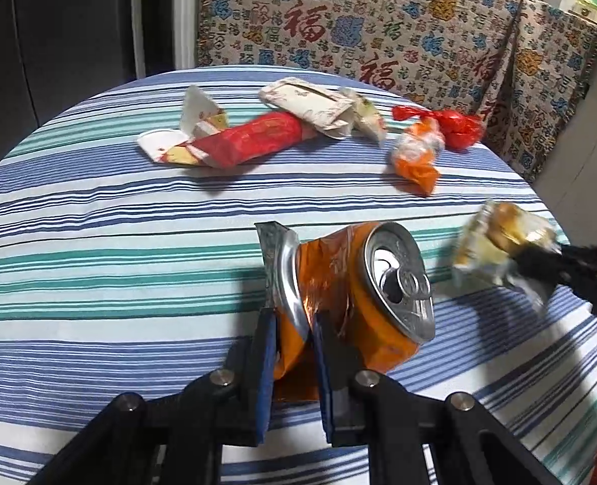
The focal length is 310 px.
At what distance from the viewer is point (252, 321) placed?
166mm

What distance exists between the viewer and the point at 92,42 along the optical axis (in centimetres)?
60.5

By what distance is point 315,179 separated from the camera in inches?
10.14

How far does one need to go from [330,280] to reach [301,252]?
0.063 feet

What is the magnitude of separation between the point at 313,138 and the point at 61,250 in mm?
251

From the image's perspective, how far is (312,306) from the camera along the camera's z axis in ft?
0.391

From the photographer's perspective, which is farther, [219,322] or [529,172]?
[529,172]

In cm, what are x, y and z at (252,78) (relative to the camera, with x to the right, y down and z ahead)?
(-6.5, -23.6, 39.8)

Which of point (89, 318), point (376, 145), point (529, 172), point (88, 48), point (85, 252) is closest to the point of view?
point (89, 318)

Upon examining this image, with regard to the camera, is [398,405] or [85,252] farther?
[85,252]

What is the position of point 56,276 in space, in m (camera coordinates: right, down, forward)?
(-0.157, 0.023, 0.157)

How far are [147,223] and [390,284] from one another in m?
0.167

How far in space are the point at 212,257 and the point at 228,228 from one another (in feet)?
0.089

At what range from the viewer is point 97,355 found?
13.4 centimetres

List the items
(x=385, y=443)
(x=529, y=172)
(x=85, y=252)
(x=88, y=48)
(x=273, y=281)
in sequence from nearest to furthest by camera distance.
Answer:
(x=385, y=443), (x=273, y=281), (x=85, y=252), (x=88, y=48), (x=529, y=172)

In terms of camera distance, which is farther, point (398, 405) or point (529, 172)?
point (529, 172)

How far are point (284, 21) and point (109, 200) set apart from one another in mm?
760

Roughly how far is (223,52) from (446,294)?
86.3cm

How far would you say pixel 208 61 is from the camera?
0.768 m

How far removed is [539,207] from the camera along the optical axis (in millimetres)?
310

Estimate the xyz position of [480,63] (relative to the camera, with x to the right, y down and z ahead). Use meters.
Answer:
(0.607, -0.586, 0.766)

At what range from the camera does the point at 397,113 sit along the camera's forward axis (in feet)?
1.089

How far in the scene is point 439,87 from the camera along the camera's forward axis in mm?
854
